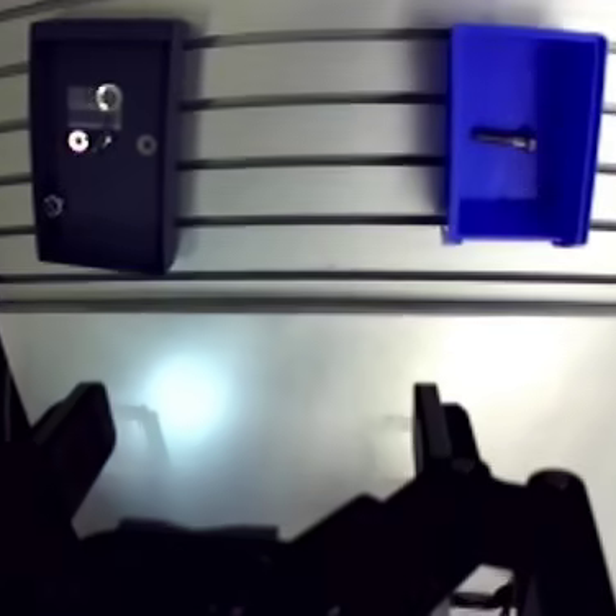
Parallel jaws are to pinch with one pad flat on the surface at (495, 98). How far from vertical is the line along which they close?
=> 2°
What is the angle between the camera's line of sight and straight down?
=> 27°
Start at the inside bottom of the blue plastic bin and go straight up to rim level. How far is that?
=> 3.0 inches
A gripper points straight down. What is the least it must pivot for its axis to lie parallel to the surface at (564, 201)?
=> 7°
